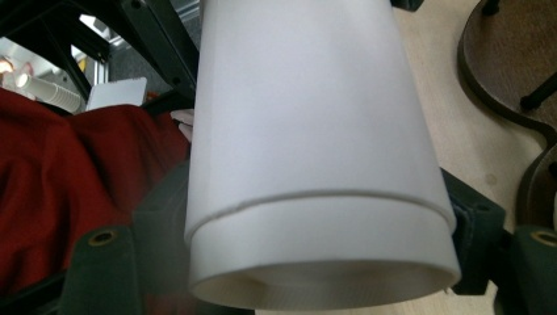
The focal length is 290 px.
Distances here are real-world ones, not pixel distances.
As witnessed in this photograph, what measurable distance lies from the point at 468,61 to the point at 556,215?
0.094m

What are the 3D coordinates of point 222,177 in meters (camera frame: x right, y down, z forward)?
(-0.011, 0.004, 0.056)

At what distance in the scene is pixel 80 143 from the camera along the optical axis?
245 millimetres

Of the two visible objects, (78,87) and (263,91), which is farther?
(78,87)

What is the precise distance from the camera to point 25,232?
215 mm

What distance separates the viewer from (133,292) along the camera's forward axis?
0.050 m

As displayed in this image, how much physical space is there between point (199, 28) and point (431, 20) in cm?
117.5

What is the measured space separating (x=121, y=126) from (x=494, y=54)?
1.031 feet

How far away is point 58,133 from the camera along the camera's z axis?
0.250 meters

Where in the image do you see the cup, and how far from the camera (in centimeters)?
(309, 131), 5.5 centimeters

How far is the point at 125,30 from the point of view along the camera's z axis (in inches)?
14.55

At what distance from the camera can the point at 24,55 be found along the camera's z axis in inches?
59.41

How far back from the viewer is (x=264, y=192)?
0.169ft

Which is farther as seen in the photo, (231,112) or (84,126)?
(84,126)

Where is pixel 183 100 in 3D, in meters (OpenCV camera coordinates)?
(-0.144, -0.086, 0.433)

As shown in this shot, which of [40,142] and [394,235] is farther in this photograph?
[40,142]

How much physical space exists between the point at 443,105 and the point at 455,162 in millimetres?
37

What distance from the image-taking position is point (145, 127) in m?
0.308
